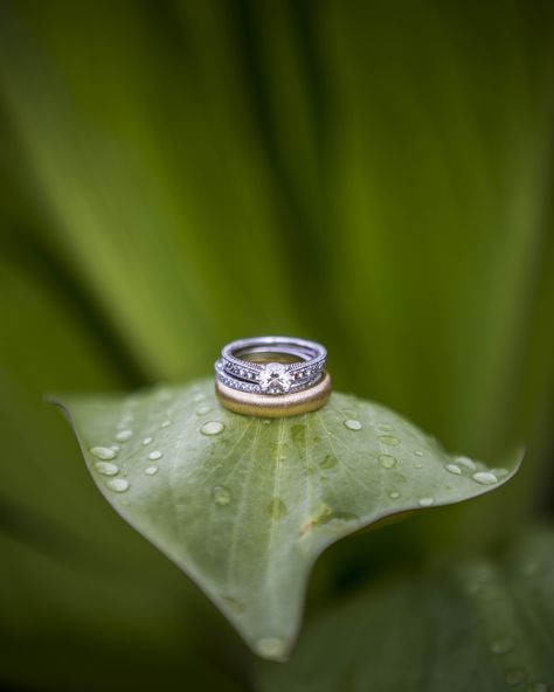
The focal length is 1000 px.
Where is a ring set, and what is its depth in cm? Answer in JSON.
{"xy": [272, 376], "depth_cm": 19.2}
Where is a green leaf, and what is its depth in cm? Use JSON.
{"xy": [260, 489], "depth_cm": 17.0}
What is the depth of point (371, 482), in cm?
16.8
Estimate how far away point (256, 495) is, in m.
0.169
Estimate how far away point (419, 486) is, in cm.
16.8
